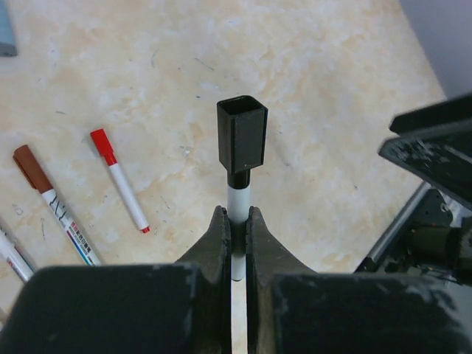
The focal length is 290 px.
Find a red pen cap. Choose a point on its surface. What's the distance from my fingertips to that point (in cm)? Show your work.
Where the fingertips would meet: at (241, 214), depth ≈ 14.9 cm
Red pen cap: at (99, 136), depth ≈ 25.8 cm
Forward = object depth − fingertip depth = 25.8 − 14.9 = 10.9 cm
Right of the fingertips ≈ -12.8 cm
Down from the fingertips ≈ -5.6 cm
Total distance = √(forward² + right² + down²) = √(10.9² + (-12.8)² + (-5.6)²) = 17.7 cm
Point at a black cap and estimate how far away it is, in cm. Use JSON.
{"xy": [241, 114], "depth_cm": 8.5}
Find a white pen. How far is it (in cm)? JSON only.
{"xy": [23, 269], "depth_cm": 23.1}
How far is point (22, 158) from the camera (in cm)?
23.5
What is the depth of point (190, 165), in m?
0.31
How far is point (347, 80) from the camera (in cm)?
41.2
